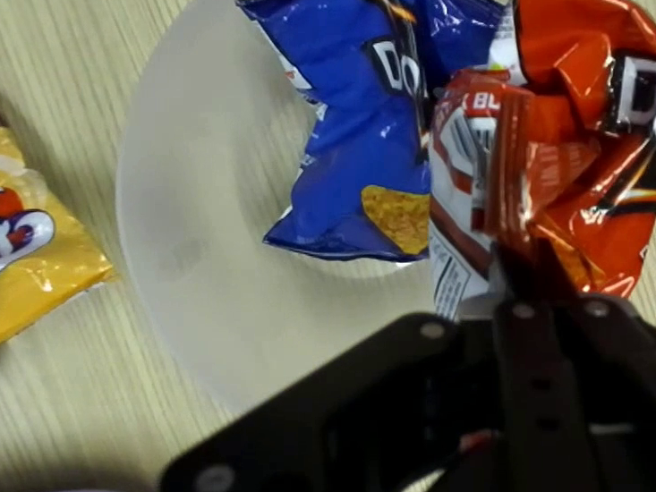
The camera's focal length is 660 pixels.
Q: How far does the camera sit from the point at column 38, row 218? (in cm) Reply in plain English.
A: Approximately 28.3 cm.
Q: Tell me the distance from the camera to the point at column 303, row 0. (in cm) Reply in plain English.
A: About 24.8 cm.
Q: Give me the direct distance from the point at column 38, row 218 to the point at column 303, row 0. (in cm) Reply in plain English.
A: It's about 14.0 cm.
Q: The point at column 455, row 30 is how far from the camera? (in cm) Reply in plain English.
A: I'd say 23.7 cm.
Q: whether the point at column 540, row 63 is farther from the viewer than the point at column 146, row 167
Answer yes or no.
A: No.
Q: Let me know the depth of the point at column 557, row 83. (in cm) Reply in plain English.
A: About 15.4 cm.
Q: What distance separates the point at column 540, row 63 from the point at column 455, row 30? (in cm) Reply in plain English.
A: It's about 9.0 cm.
